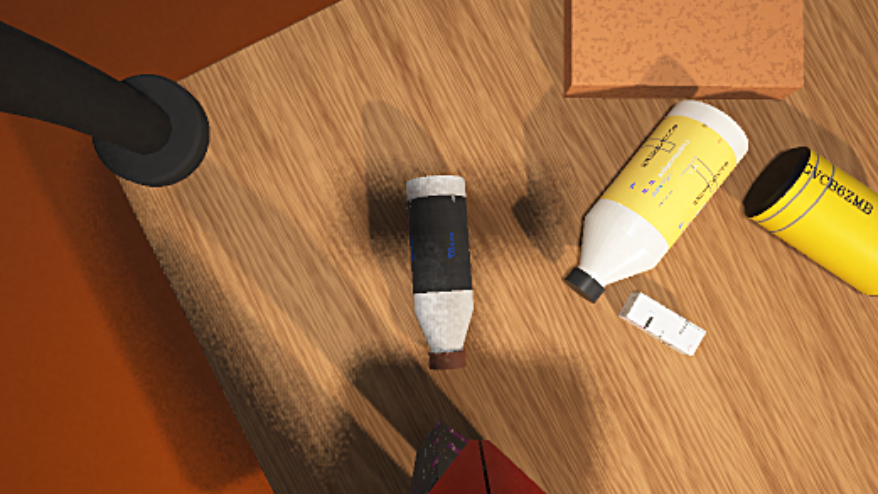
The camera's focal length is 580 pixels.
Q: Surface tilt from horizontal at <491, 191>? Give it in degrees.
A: 0
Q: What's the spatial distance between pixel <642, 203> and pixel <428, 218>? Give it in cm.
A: 15.9
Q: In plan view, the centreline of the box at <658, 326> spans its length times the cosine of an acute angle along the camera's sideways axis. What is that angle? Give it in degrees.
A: 31
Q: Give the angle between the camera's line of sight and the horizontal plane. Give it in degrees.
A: 86
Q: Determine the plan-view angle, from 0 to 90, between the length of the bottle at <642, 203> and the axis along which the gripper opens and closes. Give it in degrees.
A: 53
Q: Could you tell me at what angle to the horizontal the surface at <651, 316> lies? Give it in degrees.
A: 0
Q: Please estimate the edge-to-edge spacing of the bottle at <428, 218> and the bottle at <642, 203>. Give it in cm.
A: 7.3
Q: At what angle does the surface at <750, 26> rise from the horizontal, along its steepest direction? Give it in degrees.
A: 0
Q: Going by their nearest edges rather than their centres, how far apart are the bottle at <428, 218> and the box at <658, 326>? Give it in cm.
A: 12.3
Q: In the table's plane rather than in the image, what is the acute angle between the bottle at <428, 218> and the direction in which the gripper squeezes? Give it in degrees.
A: 84
